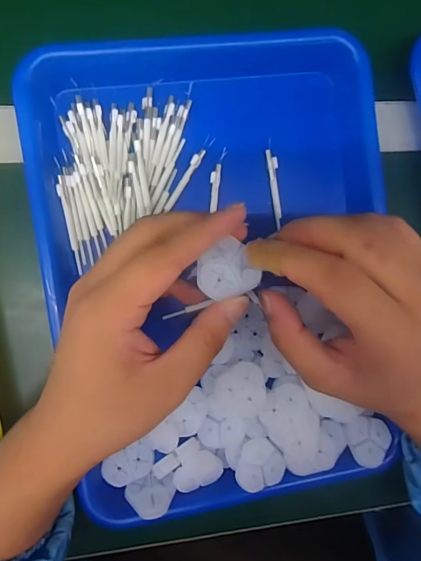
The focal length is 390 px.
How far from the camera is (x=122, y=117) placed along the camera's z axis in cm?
28.0

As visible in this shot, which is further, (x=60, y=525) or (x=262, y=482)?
(x=262, y=482)

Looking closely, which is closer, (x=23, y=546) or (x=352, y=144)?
(x=23, y=546)

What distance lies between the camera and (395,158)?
0.34 meters

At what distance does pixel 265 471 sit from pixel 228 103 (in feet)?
0.90

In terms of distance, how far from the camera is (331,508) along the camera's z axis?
330mm

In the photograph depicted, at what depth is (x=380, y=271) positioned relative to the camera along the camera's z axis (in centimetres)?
19.3

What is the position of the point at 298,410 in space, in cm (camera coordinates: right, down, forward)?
(6.3, 9.3, 28.2)

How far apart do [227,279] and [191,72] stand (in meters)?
0.17

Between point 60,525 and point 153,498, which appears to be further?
point 153,498

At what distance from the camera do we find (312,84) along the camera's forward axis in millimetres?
294

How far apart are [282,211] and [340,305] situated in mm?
132

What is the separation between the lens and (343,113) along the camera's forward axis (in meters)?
0.29

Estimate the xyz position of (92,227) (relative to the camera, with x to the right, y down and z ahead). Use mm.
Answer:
(-85, -38, 283)

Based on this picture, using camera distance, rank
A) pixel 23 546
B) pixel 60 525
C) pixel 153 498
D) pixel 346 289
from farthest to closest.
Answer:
pixel 153 498
pixel 60 525
pixel 23 546
pixel 346 289

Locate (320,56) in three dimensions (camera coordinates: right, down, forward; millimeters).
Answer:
(80, -163, 287)

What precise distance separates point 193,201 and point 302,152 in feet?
0.31

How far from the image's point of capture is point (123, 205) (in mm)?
284

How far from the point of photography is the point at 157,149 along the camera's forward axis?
0.940ft

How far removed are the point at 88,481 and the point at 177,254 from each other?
18.9 cm

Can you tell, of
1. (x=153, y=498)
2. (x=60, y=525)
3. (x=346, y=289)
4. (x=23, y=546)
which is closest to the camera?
(x=346, y=289)

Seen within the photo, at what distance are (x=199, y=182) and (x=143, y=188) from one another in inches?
1.67

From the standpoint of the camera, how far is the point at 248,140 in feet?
0.98
